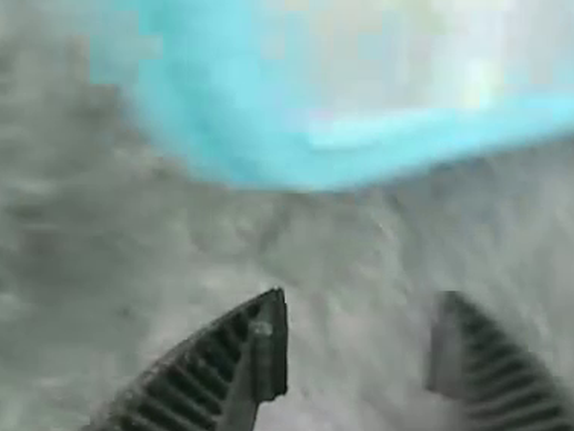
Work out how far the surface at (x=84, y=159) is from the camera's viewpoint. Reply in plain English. Estimated at 22.4 cm.
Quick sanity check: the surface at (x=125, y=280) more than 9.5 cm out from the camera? yes
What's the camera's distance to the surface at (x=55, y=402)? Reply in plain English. It's about 21.4 cm away.
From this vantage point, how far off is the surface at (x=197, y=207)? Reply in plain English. The surface at (x=197, y=207) sits about 22.5 cm away.
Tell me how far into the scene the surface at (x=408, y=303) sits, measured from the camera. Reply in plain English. It's 22.7 cm away.
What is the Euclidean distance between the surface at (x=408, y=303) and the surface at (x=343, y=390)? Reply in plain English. About 3.5 cm apart.
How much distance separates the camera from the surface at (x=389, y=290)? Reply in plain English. That's 22.7 cm.
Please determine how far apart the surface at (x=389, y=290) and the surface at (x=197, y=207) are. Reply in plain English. Roughly 6.9 cm in a straight line.
